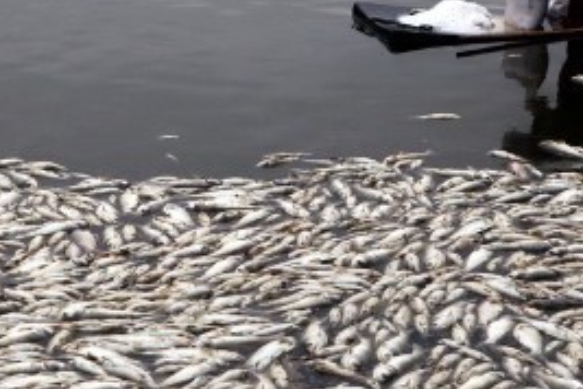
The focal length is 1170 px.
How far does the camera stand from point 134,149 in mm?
14068

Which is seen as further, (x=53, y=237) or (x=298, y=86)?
(x=298, y=86)

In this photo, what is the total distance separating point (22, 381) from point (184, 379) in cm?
123

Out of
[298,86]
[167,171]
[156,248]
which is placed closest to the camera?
[156,248]

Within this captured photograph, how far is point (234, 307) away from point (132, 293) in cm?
95

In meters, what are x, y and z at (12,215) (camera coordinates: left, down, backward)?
(2.86, 0.21, -11.81)

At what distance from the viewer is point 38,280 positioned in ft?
34.3

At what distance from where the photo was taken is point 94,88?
16.3 metres

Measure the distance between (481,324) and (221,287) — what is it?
7.48 feet

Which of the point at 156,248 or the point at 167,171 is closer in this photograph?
the point at 156,248

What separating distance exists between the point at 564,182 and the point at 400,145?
2.19 m

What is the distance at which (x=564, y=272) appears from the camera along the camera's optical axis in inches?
423

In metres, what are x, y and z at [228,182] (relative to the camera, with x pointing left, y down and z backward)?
(0.70, -0.13, -12.82)

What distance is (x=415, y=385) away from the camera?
8988 millimetres

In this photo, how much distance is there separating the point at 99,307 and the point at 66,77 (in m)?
7.50

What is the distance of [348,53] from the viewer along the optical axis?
17.9 meters

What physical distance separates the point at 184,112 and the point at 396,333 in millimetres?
6457

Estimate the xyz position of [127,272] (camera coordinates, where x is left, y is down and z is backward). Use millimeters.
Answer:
(1505, 712, -10635)

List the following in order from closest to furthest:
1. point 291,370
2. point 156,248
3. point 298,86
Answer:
point 291,370
point 156,248
point 298,86

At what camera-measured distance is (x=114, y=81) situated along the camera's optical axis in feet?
54.4

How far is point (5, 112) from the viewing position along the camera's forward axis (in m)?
15.3

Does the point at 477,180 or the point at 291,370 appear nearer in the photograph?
the point at 291,370

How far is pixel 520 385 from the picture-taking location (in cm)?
895
